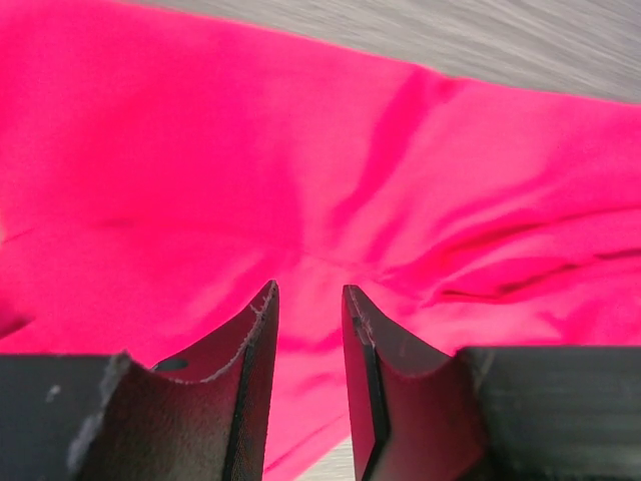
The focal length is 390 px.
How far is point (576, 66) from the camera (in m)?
0.261
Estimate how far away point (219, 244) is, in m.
0.203
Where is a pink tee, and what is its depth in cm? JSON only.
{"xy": [199, 150], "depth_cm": 19.4}
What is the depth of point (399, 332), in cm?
9.5
